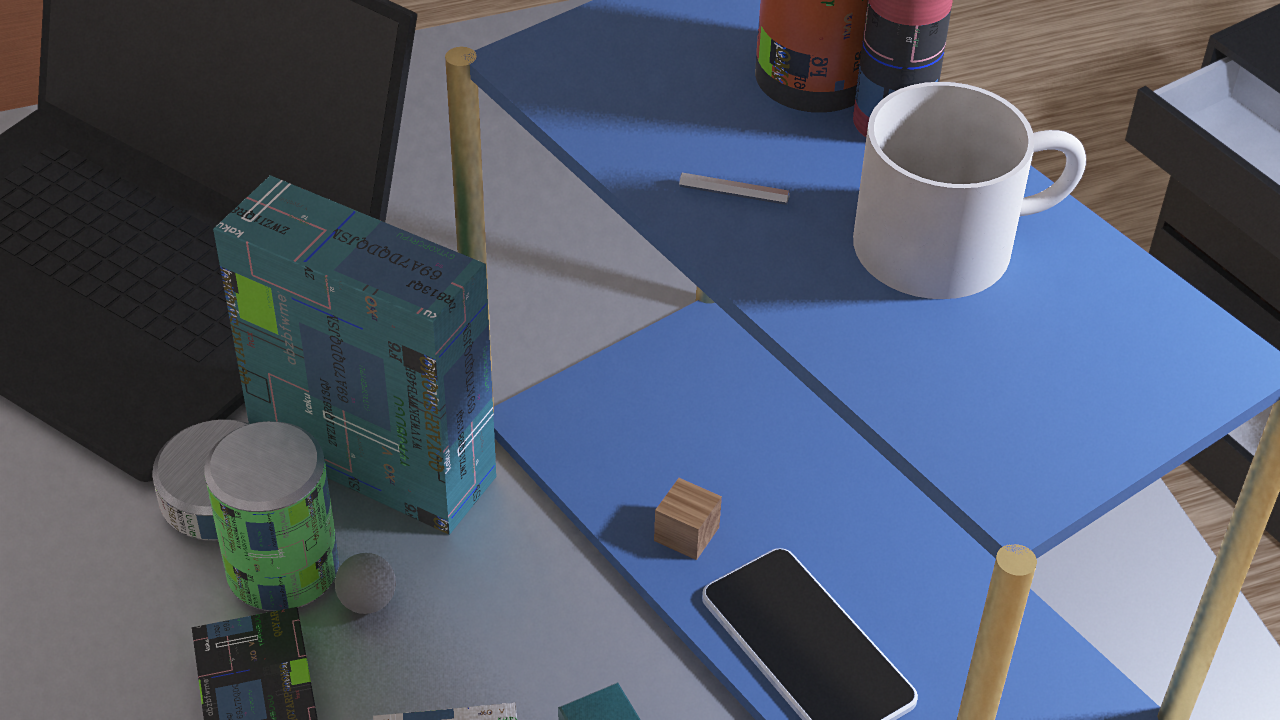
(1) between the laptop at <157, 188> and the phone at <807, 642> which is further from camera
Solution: laptop
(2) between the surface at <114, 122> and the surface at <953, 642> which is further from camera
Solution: surface at <114, 122>
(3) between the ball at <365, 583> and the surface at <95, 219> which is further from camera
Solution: surface at <95, 219>
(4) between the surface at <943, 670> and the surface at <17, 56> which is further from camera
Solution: surface at <17, 56>
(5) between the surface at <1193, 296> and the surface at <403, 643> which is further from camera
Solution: surface at <403, 643>
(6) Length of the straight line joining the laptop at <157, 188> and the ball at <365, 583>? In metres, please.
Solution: 0.45
